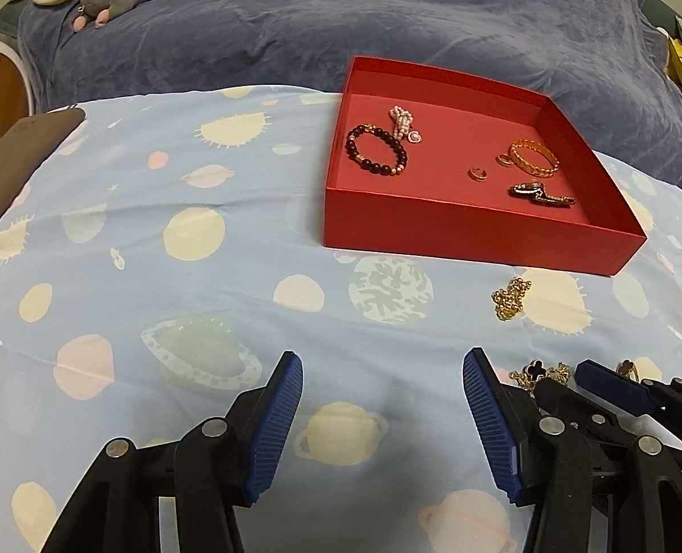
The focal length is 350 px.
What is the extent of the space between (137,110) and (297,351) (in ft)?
1.117

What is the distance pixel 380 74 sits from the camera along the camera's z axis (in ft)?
1.116

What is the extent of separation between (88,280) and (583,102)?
3.292 ft

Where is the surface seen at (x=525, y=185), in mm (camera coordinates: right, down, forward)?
(158, -79, 267)

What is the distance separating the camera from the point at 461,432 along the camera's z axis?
0.526ft

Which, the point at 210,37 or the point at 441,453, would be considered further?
the point at 210,37

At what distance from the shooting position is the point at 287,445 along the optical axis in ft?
0.501

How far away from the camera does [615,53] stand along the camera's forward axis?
74.1 centimetres

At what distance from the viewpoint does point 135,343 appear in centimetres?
17.4

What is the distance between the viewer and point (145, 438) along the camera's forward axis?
0.474 ft

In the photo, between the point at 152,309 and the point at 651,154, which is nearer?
the point at 152,309

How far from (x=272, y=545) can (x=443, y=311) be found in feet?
0.527

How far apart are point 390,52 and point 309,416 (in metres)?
0.750

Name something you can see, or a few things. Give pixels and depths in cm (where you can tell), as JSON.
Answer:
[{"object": "purple-blue throw", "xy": [383, 5], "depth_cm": 68.3}, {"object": "gold chain", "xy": [511, 298]}, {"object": "brown phone-like slab", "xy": [9, 175]}, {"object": "red box", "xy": [474, 234], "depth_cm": 20.6}]

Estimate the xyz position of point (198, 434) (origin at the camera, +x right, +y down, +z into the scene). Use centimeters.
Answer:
(-3.6, 3.8, 7.5)

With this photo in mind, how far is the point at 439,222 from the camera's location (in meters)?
0.199

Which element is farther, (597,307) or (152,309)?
(597,307)

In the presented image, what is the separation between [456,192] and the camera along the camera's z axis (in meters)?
0.272
